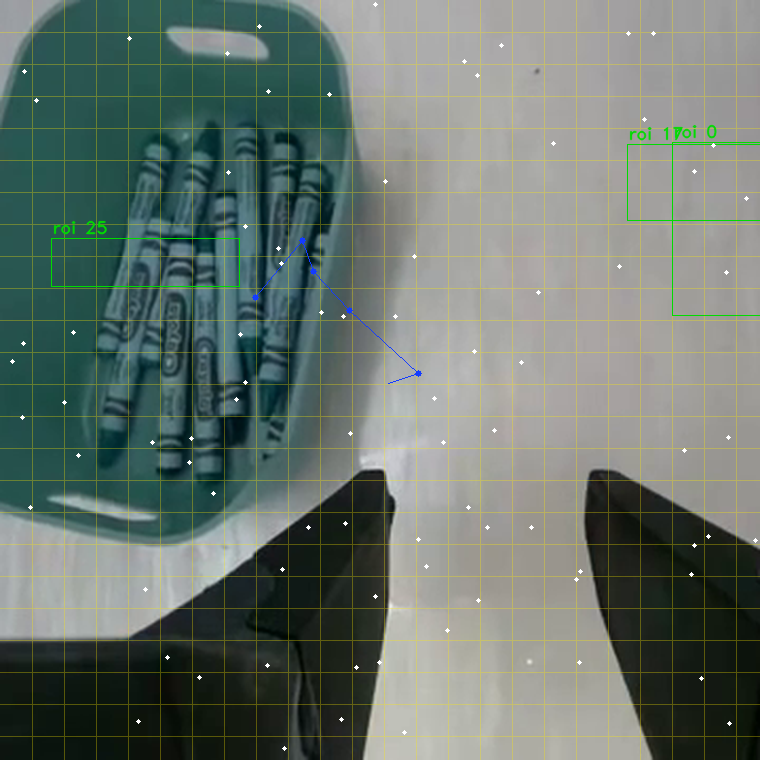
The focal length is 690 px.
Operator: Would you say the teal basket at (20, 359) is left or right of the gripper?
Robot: left
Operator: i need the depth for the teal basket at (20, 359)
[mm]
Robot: 220mm
